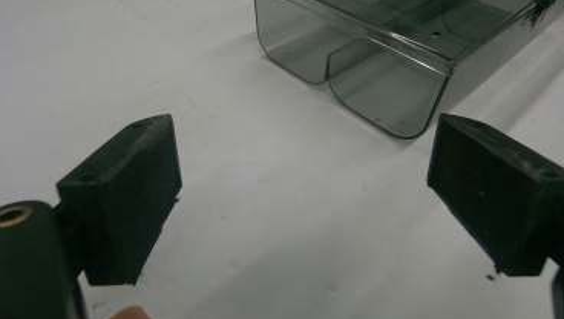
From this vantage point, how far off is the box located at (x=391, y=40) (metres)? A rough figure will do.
0.14 metres
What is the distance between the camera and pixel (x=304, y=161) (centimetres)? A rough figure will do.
16 centimetres
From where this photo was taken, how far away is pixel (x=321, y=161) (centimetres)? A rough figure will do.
16 centimetres
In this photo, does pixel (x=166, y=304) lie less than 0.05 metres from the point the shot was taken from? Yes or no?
no
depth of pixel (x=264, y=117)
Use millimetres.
177 millimetres
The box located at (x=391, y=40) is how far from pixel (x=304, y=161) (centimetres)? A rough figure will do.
6 centimetres
